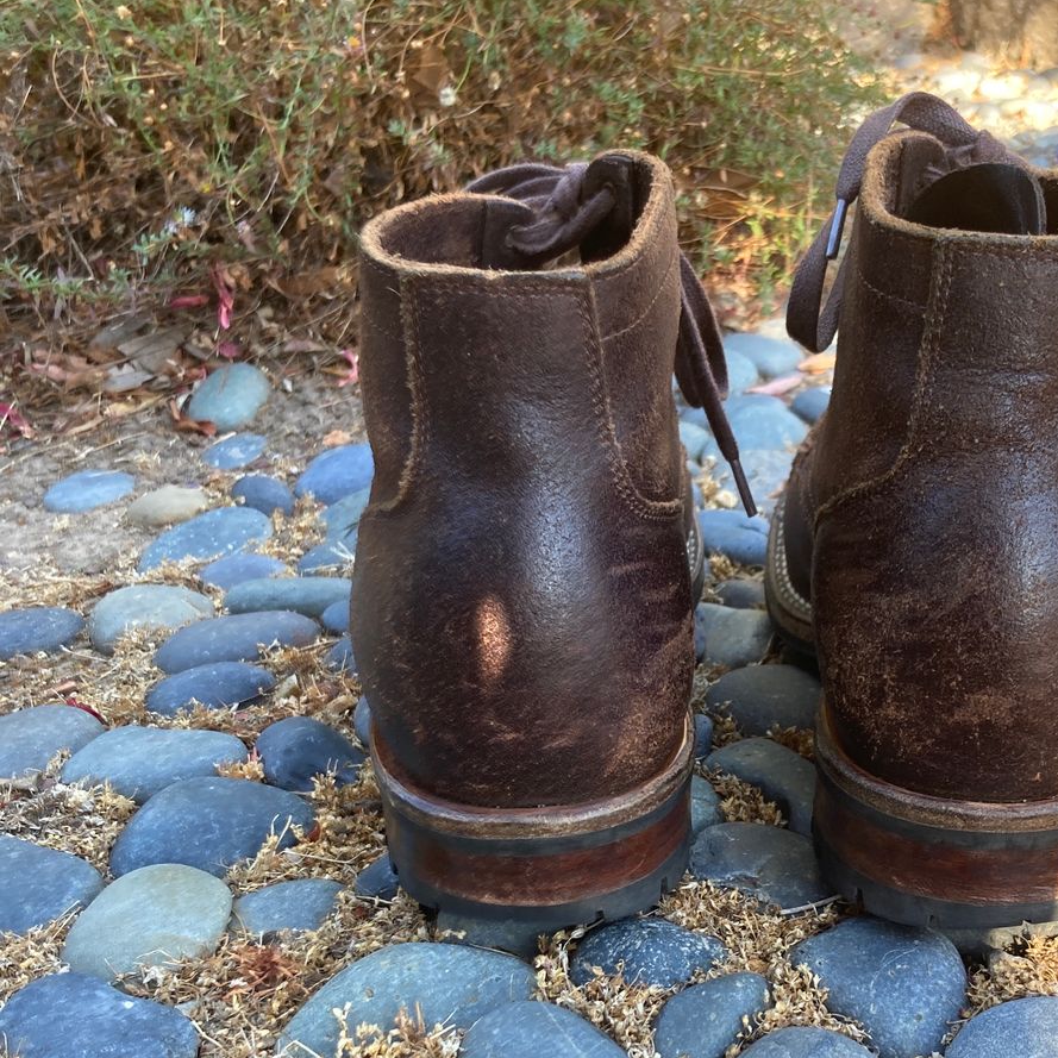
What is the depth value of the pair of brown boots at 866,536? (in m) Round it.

Its depth is about 0.53 metres.

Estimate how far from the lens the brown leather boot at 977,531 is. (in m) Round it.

Roughly 0.51 metres from the viewpoint.

